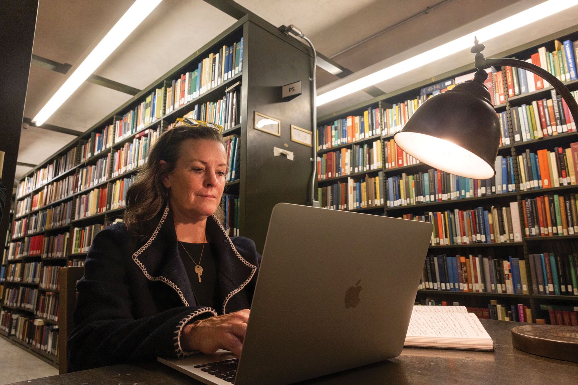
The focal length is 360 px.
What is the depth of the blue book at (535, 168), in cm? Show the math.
Endpoints: (533, 152), (538, 188)
Real size ≈ 26.7 cm
Apparent size = sqrt((538 - 533)^2 + (188 - 152)^2) = 36 px
Distance from the camera = focal length * real size / apparent size = 360 * 26.7 / 36 = 267.0 cm
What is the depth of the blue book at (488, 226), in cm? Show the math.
Endpoints: (487, 210), (489, 243)
Real size ≈ 25.5 cm
Apparent size = sqrt((489 - 487)^2 + (243 - 210)^2) = 33 px
Distance from the camera = focal length * real size / apparent size = 360 * 25.5 / 33 = 278.2 cm
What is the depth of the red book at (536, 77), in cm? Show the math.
Endpoints: (534, 53), (539, 89)
Real size ≈ 27.0 cm
Apparent size = sqrt((539 - 534)^2 + (89 - 53)^2) = 36 px
Distance from the camera = focal length * real size / apparent size = 360 * 27.0 / 36 = 270.0 cm
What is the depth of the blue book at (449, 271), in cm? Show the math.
Endpoints: (448, 257), (450, 290)
Real size ≈ 28.0 cm
Apparent size = sqrt((450 - 448)^2 + (290 - 257)^2) = 33 px
Distance from the camera = focal length * real size / apparent size = 360 * 28.0 / 33 = 305.5 cm
